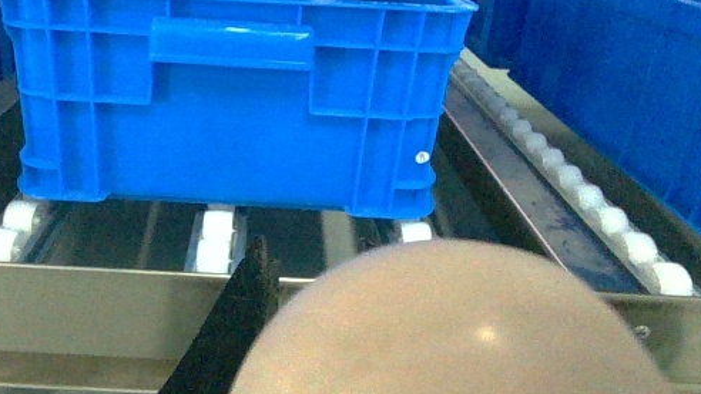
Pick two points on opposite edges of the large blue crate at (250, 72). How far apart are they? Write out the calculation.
True size ≈ 29.1 cm
Edge pixels: (16, 59), (447, 83)
Apparent size = √((447 - 16)² + (83 - 59)²) = 432 px
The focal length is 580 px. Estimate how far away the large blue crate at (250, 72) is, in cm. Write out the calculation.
Depth = focal length · true size / apparent size = 580 · 29.1 / 432 = 39.1 cm
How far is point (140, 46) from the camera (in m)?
0.37
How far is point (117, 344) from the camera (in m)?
0.36
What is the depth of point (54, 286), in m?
0.34
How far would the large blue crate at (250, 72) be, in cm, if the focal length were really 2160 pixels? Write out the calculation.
Depth = focal length · true size / apparent size = 2160 · 29.1 / 432 = 145.5 cm
